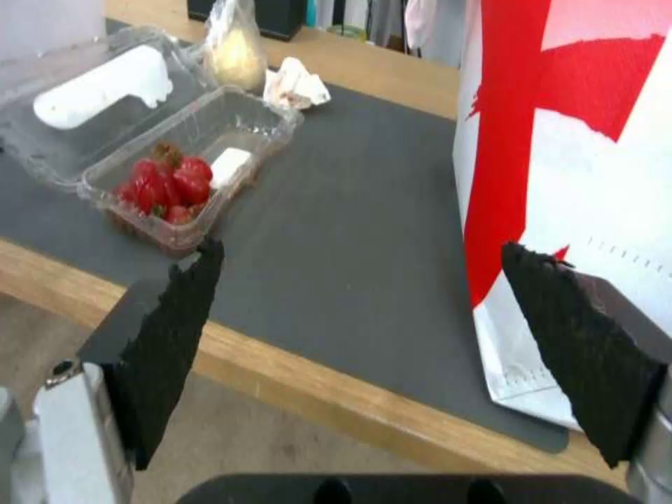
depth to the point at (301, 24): 72cm
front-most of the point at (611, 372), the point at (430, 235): the point at (611, 372)
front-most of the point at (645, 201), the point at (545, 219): the point at (645, 201)
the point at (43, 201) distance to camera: 27cm
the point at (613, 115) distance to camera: 14cm
